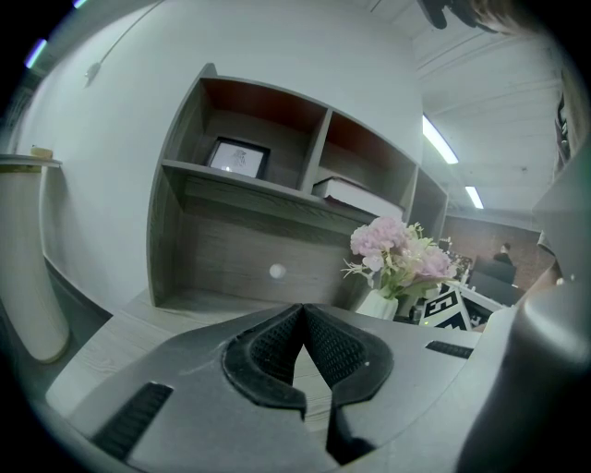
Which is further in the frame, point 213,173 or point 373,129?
point 373,129

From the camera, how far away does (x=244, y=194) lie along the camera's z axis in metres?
0.353

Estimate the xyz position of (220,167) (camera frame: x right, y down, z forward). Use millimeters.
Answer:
(-200, -177, 312)

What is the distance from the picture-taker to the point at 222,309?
1.103 ft

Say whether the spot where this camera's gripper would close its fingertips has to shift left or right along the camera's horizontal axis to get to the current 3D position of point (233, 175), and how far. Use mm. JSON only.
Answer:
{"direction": "left", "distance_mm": 128}

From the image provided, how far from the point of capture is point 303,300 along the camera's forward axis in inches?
18.51

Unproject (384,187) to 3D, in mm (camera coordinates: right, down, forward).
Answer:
(316, -176, 446)

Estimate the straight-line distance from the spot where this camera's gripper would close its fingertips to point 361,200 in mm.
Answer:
242

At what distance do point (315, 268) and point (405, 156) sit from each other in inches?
17.56

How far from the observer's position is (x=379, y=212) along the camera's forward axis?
11.34 inches

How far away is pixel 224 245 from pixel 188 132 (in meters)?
0.311

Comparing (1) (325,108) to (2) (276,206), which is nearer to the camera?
(1) (325,108)

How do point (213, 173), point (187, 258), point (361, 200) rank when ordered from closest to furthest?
1. point (213, 173)
2. point (361, 200)
3. point (187, 258)

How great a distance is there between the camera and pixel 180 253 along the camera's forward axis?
34.2 cm

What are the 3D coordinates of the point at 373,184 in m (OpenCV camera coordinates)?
(0.270, -0.186, 0.445)

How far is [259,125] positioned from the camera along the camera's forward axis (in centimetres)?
33.2

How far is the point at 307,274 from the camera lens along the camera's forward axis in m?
0.454

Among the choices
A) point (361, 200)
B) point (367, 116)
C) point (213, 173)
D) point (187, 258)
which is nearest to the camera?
point (213, 173)

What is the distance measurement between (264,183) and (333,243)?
297mm

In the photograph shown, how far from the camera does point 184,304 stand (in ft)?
0.969

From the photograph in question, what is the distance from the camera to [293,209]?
386mm

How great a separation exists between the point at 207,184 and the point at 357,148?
0.448 m

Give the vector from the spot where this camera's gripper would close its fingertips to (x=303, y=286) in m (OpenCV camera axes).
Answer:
(0.011, 0.119, 0.350)

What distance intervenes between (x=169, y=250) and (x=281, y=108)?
46.3 cm

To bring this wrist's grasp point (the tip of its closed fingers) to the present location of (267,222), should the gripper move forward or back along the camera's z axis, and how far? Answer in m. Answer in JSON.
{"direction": "forward", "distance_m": 0.279}

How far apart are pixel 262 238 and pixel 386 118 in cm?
68.5
